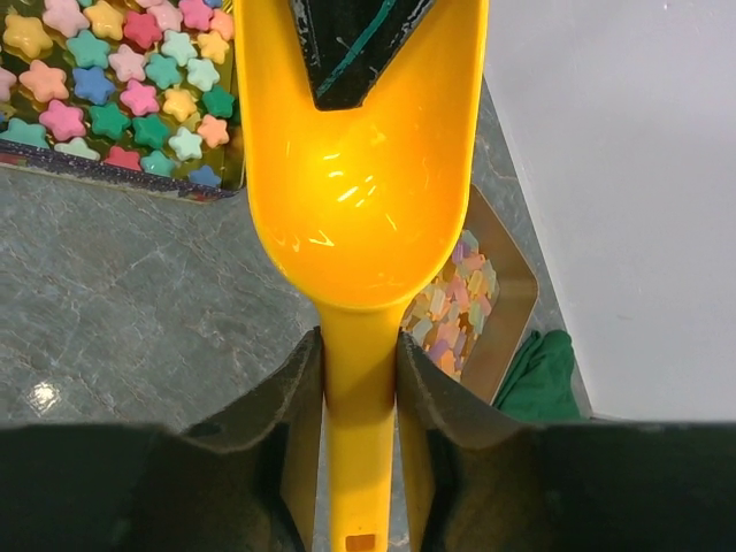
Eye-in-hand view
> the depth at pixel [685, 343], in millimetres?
roughly 593mm
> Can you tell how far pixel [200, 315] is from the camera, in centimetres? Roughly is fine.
roughly 34cm
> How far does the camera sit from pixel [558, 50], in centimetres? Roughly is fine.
roughly 51cm
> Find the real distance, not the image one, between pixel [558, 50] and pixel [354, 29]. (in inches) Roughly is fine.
roughly 20in
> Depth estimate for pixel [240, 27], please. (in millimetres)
roughly 102mm
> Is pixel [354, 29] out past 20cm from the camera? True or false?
false
